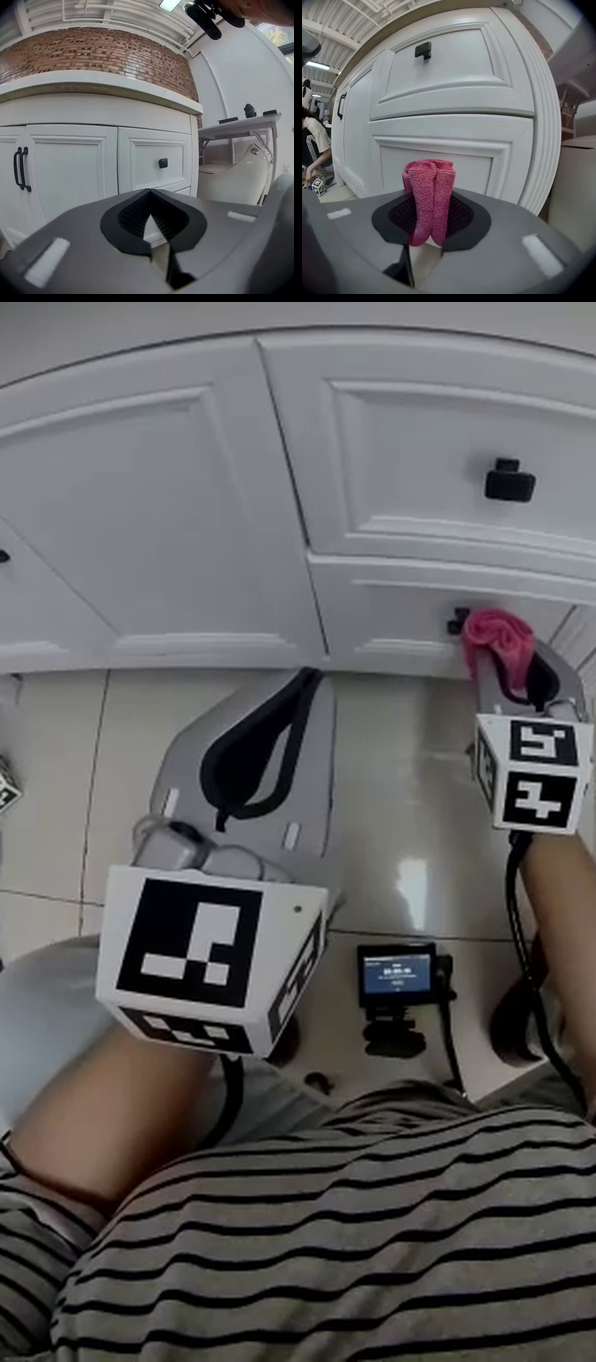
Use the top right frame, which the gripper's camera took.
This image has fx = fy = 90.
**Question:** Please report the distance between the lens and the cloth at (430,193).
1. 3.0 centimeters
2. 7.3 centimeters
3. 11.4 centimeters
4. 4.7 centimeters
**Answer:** 2.

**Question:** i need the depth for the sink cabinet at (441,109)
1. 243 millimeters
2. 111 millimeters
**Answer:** 2.

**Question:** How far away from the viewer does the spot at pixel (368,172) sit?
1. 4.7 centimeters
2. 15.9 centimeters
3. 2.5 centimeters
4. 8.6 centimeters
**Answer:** 2.

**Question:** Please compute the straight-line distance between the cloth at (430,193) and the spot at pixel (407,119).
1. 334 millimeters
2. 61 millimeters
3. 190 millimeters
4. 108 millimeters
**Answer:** 4.

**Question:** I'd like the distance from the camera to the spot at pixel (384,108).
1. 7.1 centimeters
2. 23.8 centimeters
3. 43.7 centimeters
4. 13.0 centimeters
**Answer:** 4.

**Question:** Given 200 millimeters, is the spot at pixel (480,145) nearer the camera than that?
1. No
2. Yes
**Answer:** 2.

